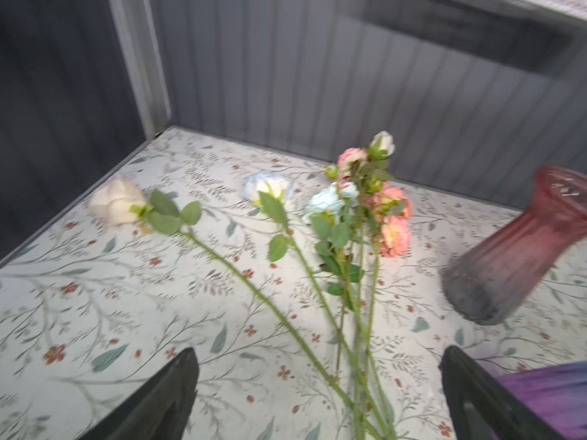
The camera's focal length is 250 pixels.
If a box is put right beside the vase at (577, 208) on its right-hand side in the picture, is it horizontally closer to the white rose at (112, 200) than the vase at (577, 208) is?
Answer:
no
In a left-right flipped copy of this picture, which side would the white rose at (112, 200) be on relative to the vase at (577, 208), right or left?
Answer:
right
